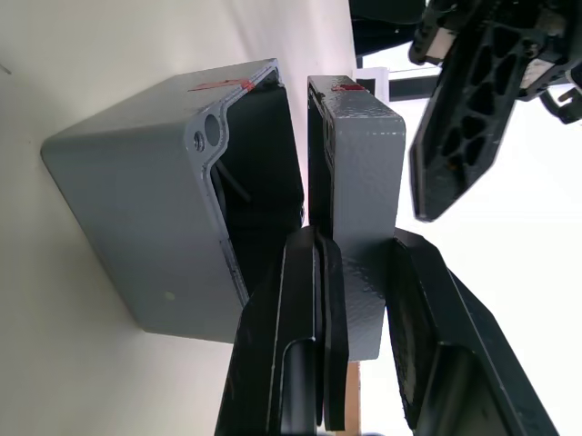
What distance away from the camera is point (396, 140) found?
0.08 meters

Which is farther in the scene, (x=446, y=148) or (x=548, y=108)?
(x=548, y=108)

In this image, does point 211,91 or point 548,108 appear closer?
point 211,91

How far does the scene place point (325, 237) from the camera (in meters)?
0.09

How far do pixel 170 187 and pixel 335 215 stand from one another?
0.04m

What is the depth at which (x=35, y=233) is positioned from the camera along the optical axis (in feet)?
0.26

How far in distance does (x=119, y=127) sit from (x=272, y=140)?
72 mm

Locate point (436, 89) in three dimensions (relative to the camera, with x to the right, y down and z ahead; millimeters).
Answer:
(55, -48, 135)

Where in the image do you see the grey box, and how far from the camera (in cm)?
(174, 191), 8.0 cm

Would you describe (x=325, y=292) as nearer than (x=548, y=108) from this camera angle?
Yes

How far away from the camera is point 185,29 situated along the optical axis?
0.14 meters

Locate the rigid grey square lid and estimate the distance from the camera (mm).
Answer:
(356, 194), 81 mm

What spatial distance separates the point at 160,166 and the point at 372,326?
6.7cm

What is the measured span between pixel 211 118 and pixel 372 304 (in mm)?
61

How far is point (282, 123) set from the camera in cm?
14.0

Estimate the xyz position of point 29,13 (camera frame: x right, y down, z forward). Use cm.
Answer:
(-5.8, -4.5, 7.8)

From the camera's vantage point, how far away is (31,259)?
0.08 m

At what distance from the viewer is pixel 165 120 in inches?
3.09

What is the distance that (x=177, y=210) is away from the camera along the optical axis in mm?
82
